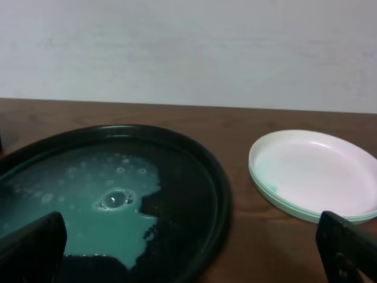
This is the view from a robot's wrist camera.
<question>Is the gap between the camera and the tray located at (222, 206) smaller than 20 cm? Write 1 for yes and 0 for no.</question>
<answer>0</answer>
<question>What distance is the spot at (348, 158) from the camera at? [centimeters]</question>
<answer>I'd estimate 39.7 cm.</answer>
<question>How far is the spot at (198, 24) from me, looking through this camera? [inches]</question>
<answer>Approximately 20.9 in.</answer>
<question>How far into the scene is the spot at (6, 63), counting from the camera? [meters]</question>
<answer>0.622 m or so.</answer>
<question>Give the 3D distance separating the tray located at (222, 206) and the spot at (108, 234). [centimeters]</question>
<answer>14.3 cm</answer>
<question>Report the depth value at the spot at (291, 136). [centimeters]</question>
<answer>It's about 43.9 cm away.</answer>
